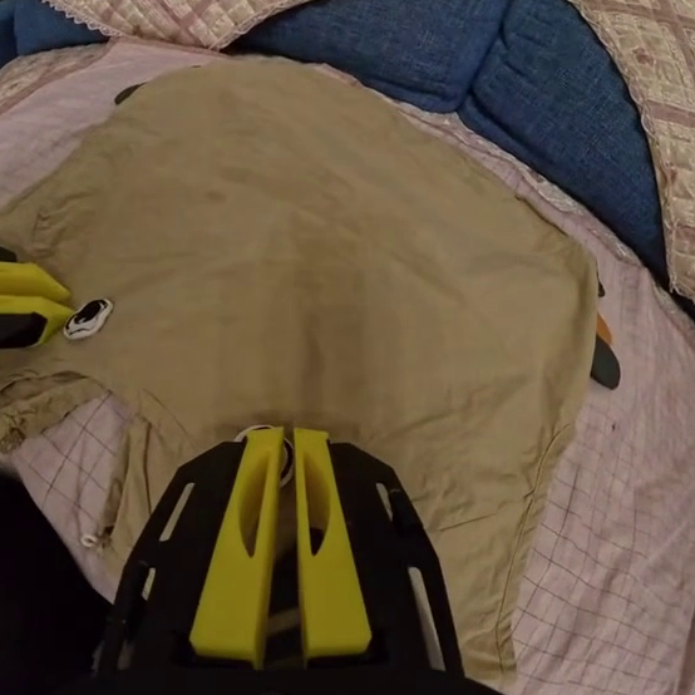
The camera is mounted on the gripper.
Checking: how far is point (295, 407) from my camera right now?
Its depth is about 19.3 centimeters.
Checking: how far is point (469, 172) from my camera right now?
Its depth is about 37.6 centimeters.
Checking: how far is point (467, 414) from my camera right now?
Its depth is about 21.9 centimeters.
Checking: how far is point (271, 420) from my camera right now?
Its depth is about 18.6 centimeters.
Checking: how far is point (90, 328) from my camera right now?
Its depth is about 18.3 centimeters.
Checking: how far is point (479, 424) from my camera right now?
Its depth is about 21.9 centimeters.
